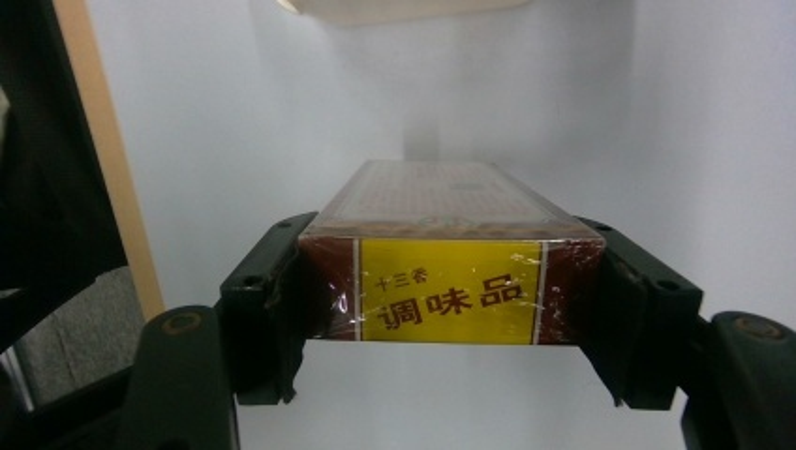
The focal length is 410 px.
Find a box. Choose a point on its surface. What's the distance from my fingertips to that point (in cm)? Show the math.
Where the fingertips would meet: pixel (429, 248), depth ≈ 11.2 cm
Box: pixel (449, 257), depth ≈ 7.7 cm
Ahead = object depth - fingertip depth = 7.7 - 11.2 = -3.5 cm
Right of the fingertips ≈ 0.1 cm
Down from the fingertips ≈ 0.0 cm
Straight-line distance = sqrt(ahead^2 + right^2 + down^2) = sqrt((-3.5)^2 + 0.1^2 + 0.0^2) = 3.5 cm
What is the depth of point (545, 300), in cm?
8.1
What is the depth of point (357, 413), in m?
0.293
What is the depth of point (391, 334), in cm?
8.2
